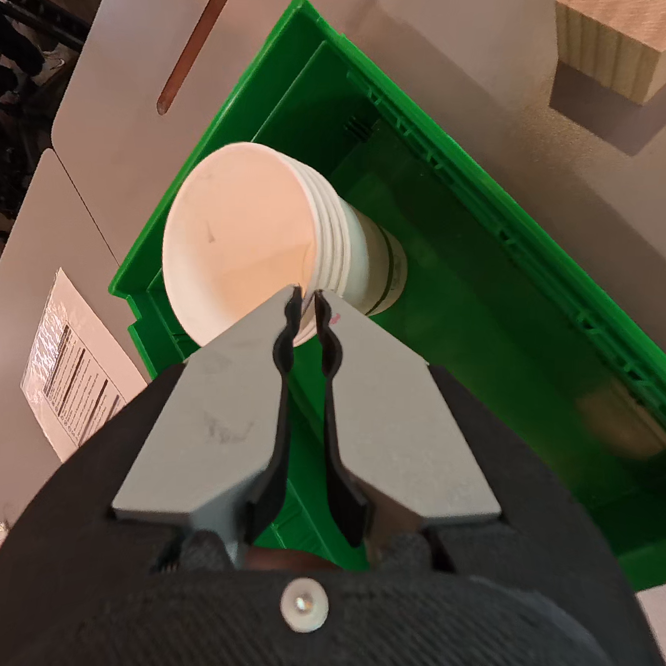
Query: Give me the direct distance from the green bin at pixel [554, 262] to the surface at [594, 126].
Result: 13 cm
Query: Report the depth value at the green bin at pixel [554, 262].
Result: 14 cm
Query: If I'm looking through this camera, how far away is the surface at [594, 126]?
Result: 22 cm
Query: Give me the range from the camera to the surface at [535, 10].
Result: 22 cm
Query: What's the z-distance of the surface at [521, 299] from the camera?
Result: 24 cm
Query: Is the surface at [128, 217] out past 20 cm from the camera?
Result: yep
